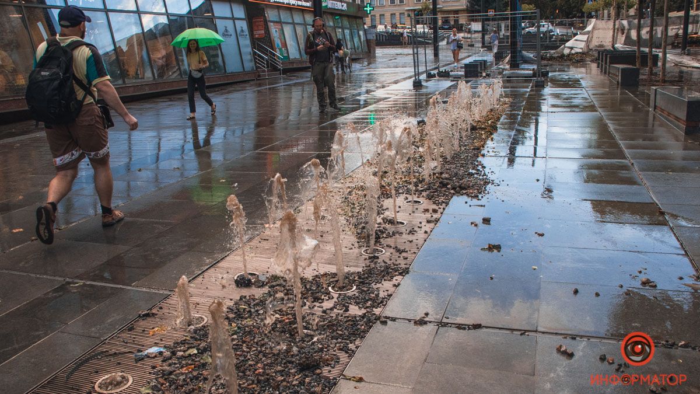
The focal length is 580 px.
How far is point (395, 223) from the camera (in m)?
5.242
